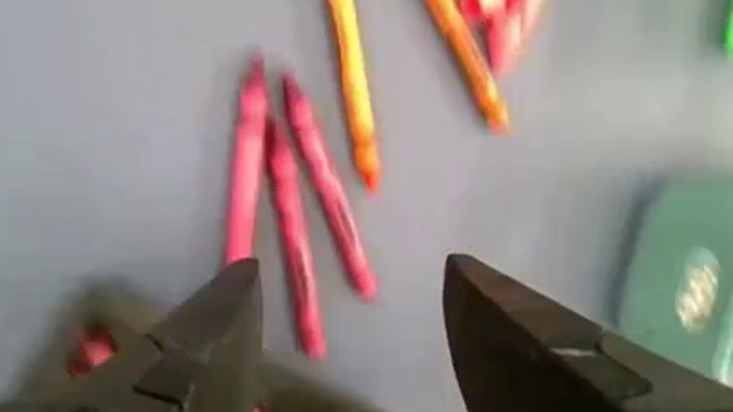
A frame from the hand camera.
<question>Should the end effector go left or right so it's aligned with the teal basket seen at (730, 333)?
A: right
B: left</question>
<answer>A</answer>
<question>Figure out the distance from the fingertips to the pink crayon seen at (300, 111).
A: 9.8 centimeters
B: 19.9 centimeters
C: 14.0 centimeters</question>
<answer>A</answer>
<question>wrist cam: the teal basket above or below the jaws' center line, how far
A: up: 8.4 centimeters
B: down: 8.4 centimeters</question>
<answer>B</answer>
